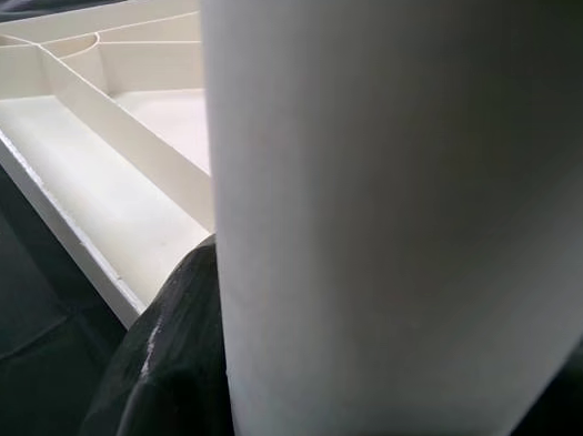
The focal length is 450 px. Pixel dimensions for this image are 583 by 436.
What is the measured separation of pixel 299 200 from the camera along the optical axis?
0.169 feet

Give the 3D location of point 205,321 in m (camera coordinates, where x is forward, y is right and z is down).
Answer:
(0.062, -0.012, 0.014)

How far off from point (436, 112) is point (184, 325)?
0.142 ft

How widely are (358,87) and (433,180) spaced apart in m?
0.01

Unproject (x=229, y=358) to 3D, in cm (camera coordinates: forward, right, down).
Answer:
(5.9, -0.8, 1.8)

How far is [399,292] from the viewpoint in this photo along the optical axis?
5.4cm

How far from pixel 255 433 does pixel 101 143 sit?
211mm

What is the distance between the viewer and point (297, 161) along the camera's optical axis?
50 millimetres

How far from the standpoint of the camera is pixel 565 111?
43 mm

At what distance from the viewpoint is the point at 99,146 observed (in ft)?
0.76

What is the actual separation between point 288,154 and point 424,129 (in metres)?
0.01

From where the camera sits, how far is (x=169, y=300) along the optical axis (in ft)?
0.22

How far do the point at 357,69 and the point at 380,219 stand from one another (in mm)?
16

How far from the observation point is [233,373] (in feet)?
0.19

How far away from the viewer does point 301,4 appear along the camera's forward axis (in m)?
0.04

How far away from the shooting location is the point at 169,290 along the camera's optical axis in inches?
2.74

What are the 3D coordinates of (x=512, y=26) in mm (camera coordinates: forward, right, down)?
(38, 20, -17)
